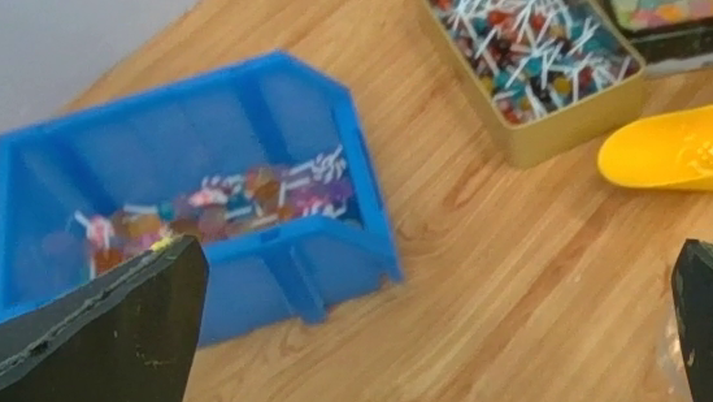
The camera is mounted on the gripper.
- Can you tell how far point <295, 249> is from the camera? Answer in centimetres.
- Approximately 50.8 cm
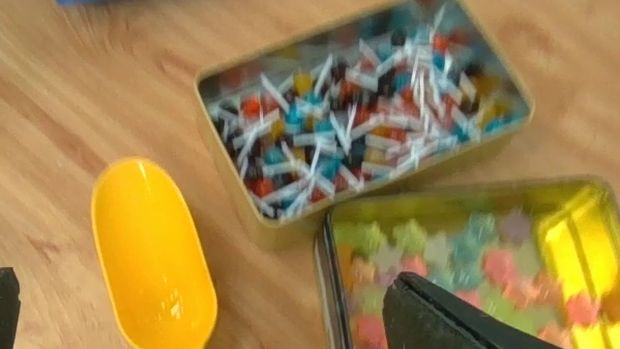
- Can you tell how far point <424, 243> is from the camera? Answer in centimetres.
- Approximately 44.1 cm
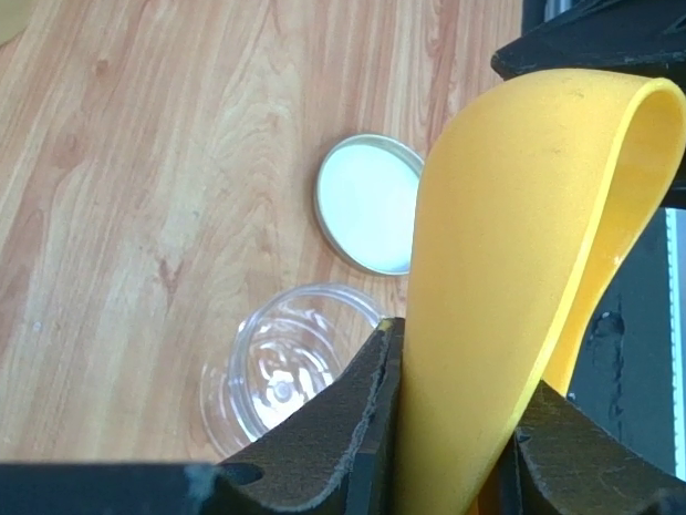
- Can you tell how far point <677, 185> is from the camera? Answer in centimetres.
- Approximately 16.2 cm
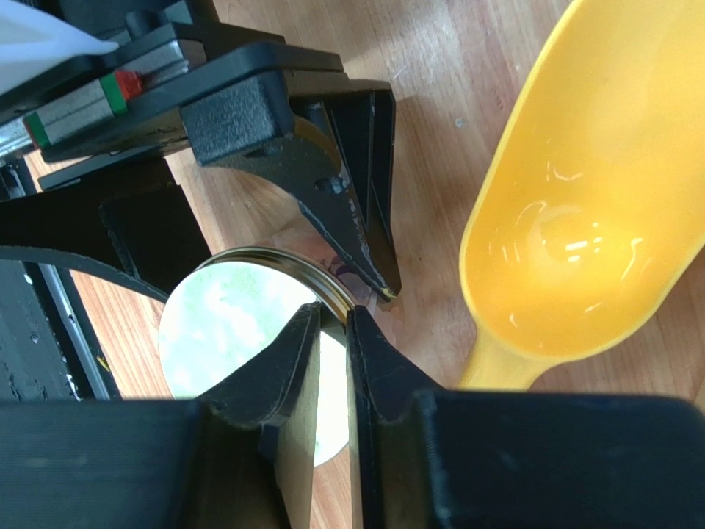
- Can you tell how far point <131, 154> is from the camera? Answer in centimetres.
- Approximately 15.8 cm
